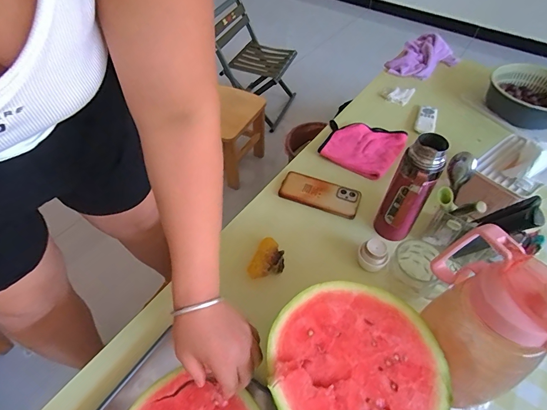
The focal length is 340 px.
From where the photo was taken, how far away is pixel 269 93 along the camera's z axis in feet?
5.81

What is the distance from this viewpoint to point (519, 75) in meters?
0.99

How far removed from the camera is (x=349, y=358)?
0.40 metres

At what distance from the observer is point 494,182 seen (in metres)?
0.63

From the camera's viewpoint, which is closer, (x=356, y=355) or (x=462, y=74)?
(x=356, y=355)

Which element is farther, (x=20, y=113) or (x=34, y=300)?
(x=34, y=300)

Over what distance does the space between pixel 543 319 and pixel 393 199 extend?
29.6 centimetres

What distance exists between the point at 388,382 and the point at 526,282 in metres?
0.18

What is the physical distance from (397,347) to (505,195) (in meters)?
0.41

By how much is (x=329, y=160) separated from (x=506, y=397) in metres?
0.53

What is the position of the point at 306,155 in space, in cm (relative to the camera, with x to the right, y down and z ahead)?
(8.0, -11.8, 80.6)

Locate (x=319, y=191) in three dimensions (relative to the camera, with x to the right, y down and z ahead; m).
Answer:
(0.095, -0.029, 0.700)

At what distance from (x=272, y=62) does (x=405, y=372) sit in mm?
1493

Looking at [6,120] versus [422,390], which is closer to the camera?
[6,120]

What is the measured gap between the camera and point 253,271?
0.57m

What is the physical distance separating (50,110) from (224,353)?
11.69 inches

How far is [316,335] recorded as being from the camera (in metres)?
0.41

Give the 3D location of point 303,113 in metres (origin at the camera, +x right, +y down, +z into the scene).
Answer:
(0.157, -0.484, 1.778)

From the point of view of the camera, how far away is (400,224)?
60.0cm

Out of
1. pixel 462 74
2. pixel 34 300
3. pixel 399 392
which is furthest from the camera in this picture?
pixel 462 74

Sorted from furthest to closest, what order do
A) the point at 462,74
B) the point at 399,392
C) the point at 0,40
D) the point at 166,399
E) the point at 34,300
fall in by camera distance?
the point at 462,74
the point at 34,300
the point at 166,399
the point at 399,392
the point at 0,40

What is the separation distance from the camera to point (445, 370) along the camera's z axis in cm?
39.1

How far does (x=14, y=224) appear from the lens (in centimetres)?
53.2
